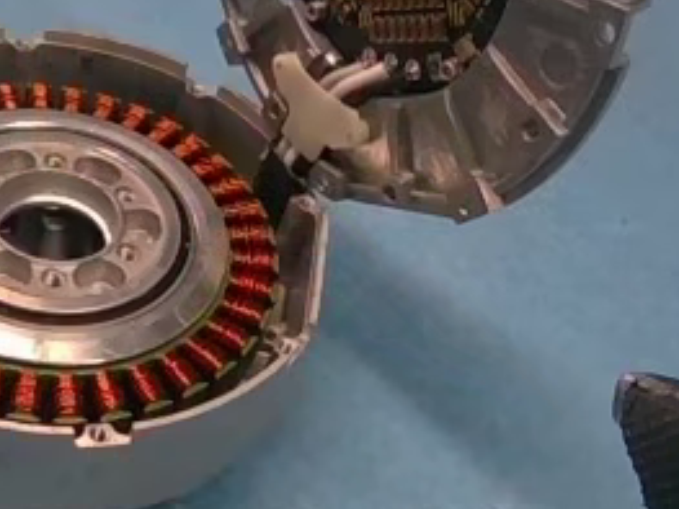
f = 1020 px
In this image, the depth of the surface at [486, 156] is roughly 157 mm.
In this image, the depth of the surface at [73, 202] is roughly 181 mm.
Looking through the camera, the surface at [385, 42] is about 172 mm away.
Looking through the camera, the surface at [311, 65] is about 182 mm away.
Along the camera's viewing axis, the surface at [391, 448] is 196 mm out.
